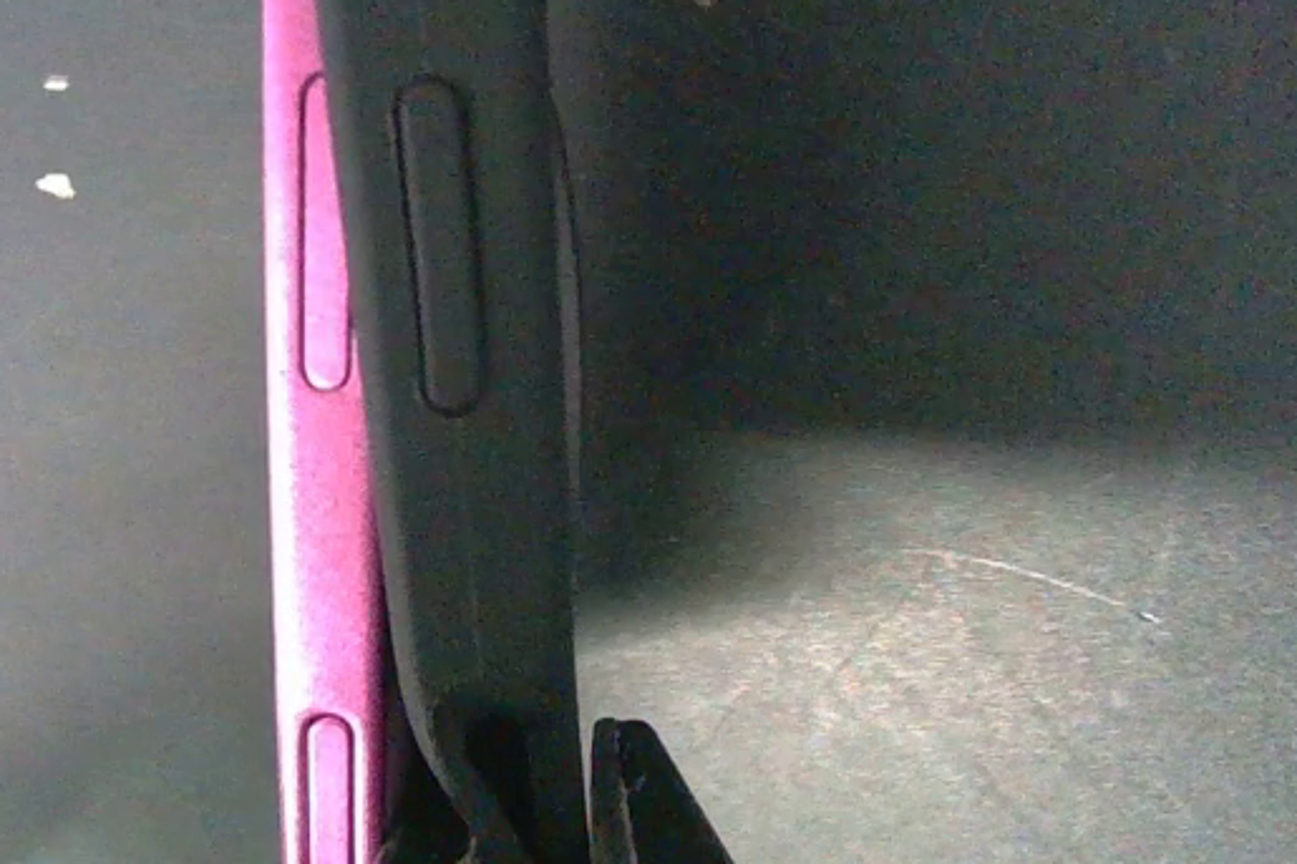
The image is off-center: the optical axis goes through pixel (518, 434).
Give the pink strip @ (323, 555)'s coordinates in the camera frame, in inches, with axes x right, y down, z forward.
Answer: (-0.5, 0.3, 2.7)
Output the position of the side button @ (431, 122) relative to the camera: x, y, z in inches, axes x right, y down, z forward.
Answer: (-0.2, -0.6, 2.0)
